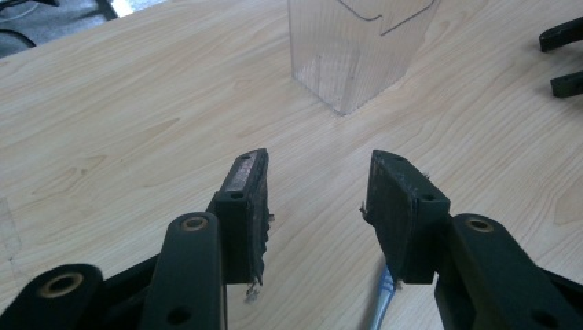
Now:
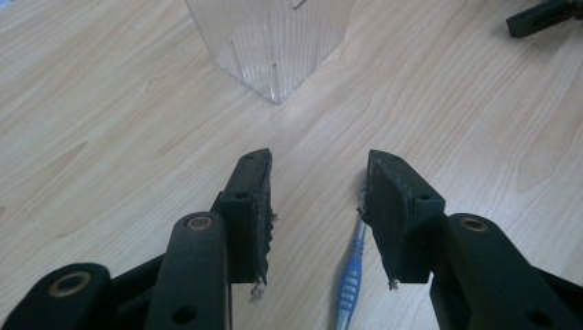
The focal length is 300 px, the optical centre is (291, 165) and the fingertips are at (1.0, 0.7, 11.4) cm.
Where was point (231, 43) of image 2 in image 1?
[319, 58]
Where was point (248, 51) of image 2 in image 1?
[331, 65]
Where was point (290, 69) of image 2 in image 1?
[361, 87]
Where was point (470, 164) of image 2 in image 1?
[511, 193]
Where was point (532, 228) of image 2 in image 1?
[568, 258]
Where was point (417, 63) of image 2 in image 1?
[467, 104]
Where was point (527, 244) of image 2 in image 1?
[562, 271]
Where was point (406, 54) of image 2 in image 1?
[458, 95]
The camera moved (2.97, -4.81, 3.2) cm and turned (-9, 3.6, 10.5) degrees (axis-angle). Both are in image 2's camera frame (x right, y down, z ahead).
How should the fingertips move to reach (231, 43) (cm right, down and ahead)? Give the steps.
In image 1: (319, 58)
Lens distortion: small
With the camera's turn undone = (319, 58) rotated by (9, -3.6, -10.5) degrees = (276, 0)
Disparity in x = 276 - 231 = 45 px
Pixels from centre = 276 - 291 = -15 px
Depth = (focal length * move right - pixels from centre * move ahead) / disparity = (300 * 2.97 - (-15) * 3.2) / 45 = (891 - (-48)) / 45 = 939 / 45 = 20.9 cm
Right of the camera = (x - centre x) * depth / focal length = (231 - 291) * 20.9 / 300 = -4.2 cm
Down from the camera = (y - centre y) * depth / focal length = (43 - 165) * 20.9 / 300 = -8.5 cm
Offset = (right, down, depth) - fingertips = (-4.2, -8.5, 20.9) - (1.0, 0.7, 11.4) = (-5.2, -9.2, 9.5) cm
Between the fingers? no
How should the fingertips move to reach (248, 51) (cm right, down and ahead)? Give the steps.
In image 1: (331, 65)
Lens distortion: small
With the camera's turn undone = (331, 65) rotated by (9, -3.6, -10.5) degrees = (290, 6)
Disparity in y = 6 - 51 = -45 px
Pixels from centre = 6 - 165 = -159 px
Depth = (focal length * move down - pixels from centre * move ahead) / disparity = (300 * (-4.81) - (-159) * 3.2) / (-45) = (-1443 - (-508.8)) / (-45) = -934.2 / (-45) = 20.8 cm
Right of the camera = (x - centre x) * depth / focal length = (248 - 291) * 20.8 / 300 = -3.0 cm
Down from the camera = (y - centre y) * depth / focal length = (51 - 165) * 20.8 / 300 = -7.9 cm
Offset = (right, down, depth) - fingertips = (-3.0, -7.9, 20.8) - (1.0, 0.7, 11.4) = (-4.0, -8.6, 9.4) cm
Between the fingers? no
